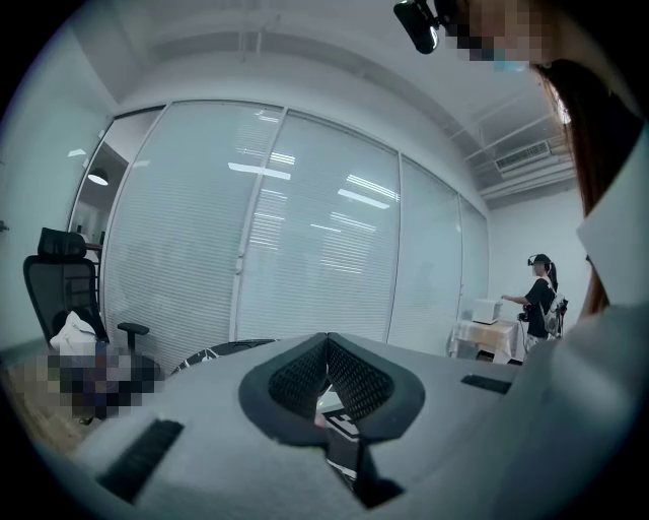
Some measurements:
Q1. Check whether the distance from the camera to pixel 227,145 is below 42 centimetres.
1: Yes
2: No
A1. 2

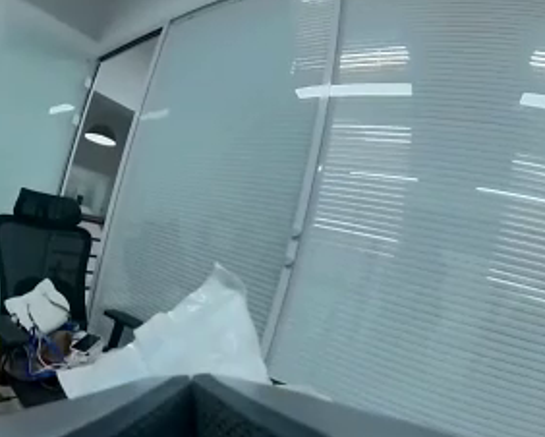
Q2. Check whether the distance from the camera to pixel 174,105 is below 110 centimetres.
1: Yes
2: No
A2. 2

